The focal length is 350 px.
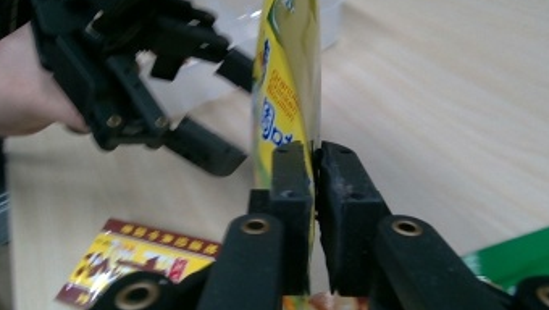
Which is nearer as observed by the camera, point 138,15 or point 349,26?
point 138,15

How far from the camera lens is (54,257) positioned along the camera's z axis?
10.41 inches

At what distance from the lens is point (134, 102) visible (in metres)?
0.175

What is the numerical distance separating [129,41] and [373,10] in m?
0.327

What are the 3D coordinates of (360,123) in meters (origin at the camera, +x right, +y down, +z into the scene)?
(0.075, -0.027, 0.303)

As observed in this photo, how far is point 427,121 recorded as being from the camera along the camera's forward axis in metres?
0.291

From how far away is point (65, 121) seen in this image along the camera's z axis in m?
0.199

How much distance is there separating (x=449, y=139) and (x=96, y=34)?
25.5 centimetres

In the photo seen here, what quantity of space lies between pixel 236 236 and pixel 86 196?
282 millimetres

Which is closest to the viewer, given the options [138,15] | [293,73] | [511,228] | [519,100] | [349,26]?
[293,73]

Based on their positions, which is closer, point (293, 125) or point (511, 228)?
point (293, 125)

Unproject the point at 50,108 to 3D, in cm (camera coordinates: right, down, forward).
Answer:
(-12.7, -2.6, 19.8)

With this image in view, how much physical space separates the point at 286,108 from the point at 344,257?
0.061 meters

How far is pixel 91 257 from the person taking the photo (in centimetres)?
23.0

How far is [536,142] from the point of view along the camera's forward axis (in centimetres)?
26.0

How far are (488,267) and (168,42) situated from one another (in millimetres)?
232

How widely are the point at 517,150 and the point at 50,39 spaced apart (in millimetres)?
308

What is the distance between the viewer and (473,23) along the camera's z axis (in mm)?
372

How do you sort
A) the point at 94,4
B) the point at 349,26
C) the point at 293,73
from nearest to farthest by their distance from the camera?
the point at 293,73
the point at 94,4
the point at 349,26

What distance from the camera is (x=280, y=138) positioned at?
0.427 ft

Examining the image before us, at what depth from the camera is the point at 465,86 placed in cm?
31.1

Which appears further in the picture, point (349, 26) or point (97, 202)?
point (349, 26)

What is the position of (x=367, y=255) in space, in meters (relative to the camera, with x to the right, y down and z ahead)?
(0.020, 0.022, 0.076)
